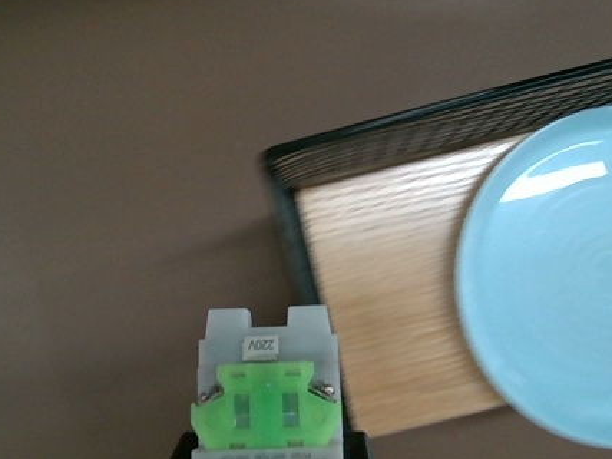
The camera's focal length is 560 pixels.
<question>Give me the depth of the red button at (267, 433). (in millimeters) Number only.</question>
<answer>134</answer>
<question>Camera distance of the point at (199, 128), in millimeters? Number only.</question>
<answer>484</answer>
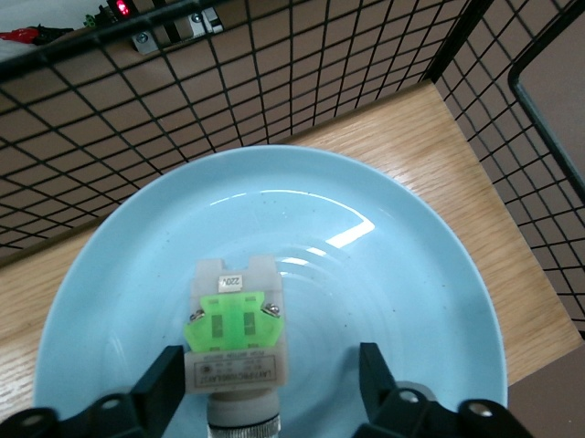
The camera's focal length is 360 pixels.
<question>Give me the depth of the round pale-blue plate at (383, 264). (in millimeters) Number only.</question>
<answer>166</answer>
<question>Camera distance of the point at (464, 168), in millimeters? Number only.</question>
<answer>184</answer>
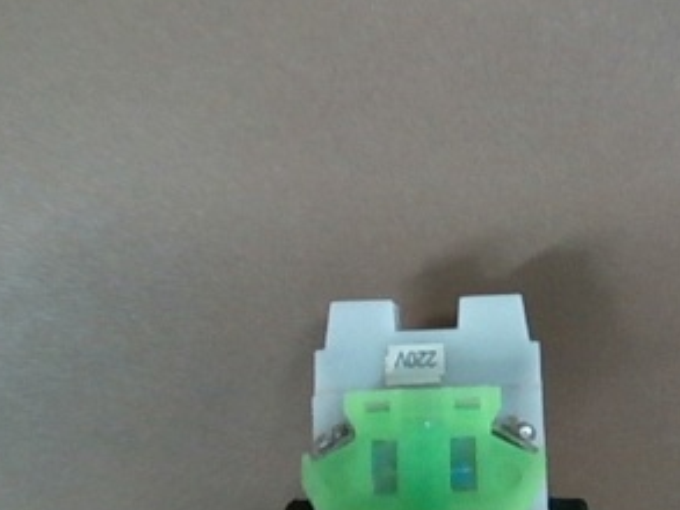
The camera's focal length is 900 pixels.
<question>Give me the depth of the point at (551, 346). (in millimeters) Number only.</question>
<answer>168</answer>
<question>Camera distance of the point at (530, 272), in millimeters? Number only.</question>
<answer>167</answer>
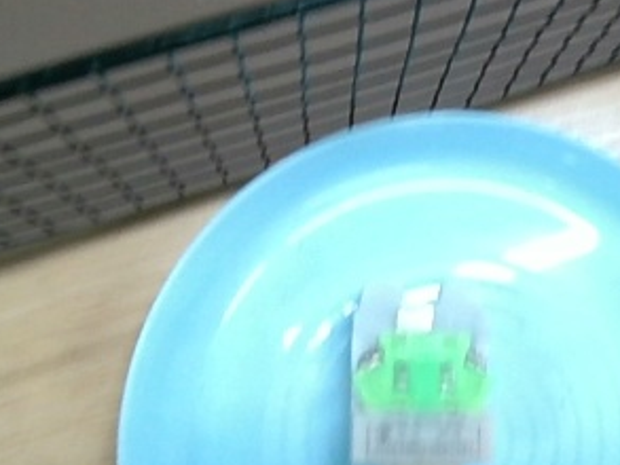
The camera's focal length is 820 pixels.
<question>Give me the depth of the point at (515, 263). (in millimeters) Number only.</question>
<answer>242</answer>
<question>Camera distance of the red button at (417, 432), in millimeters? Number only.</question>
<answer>209</answer>
